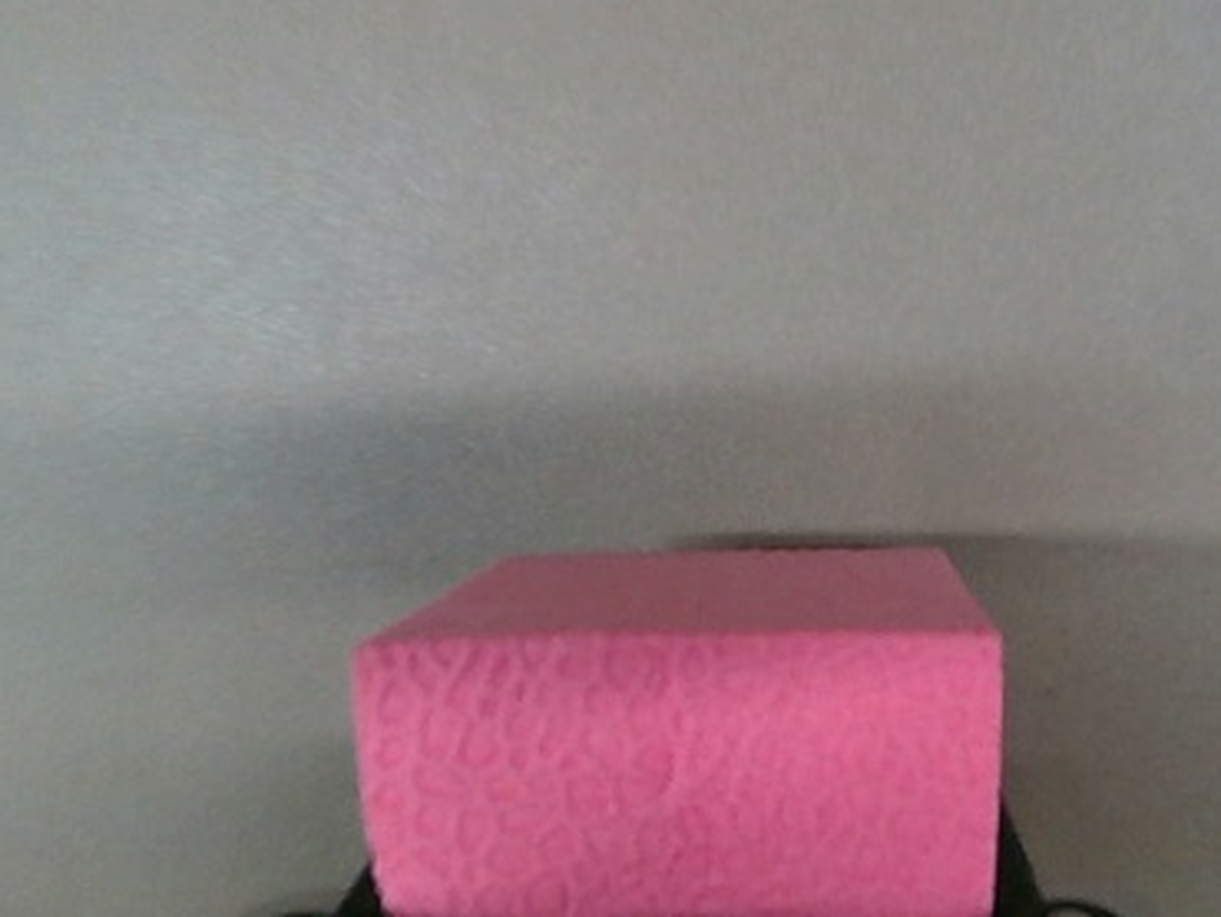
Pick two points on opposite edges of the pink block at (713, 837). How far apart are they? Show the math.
Actual size ≈ 5.7 cm
Edge pixels: (368, 837), (994, 837)
Size in the image = 994 - 368 = 626 px
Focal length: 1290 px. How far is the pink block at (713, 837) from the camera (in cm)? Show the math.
Distance from the camera = focal length × actual size / size in the image = 1290 × 5.7 / 626 = 11.7 cm
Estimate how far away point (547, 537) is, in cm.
19.7
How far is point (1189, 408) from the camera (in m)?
0.18
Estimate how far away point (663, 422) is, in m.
0.19
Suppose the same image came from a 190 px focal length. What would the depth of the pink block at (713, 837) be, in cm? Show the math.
Distance from the camera = focal length × actual size / size in the image = 190 × 5.7 / 626 = 1.7 cm
